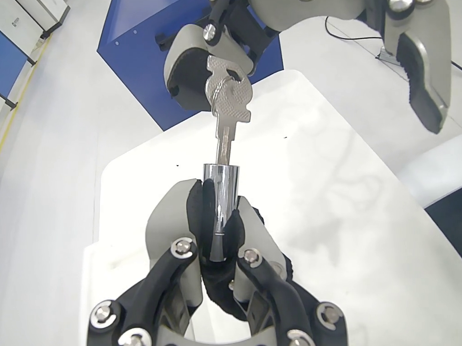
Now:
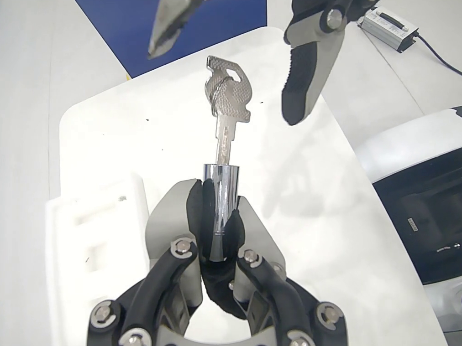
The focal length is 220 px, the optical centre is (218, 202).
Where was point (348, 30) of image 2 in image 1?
[366, 62]
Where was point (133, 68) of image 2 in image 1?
[164, 122]
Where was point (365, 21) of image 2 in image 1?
[382, 52]
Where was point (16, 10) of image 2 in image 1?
[69, 87]
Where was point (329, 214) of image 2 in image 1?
[378, 245]
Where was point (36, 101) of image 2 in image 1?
[85, 160]
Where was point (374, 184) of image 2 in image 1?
[426, 209]
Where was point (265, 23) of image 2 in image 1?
[282, 68]
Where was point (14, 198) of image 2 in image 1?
[62, 247]
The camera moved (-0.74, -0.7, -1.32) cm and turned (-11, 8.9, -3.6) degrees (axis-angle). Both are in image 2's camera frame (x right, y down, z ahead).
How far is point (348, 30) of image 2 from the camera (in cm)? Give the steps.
Match in image 1: (366, 62)
Lens distortion: too large to triangulate
Depth: about 115.8 cm
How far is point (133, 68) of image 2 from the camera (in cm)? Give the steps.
Match in image 1: (164, 122)
Lens distortion: small
Without the rotation = (164, 122) rotated by (11, -8.9, 3.6) degrees = (126, 59)
Disparity in y = 59 - 68 = -9 px, too small to triangulate
Depth: about 58.1 cm
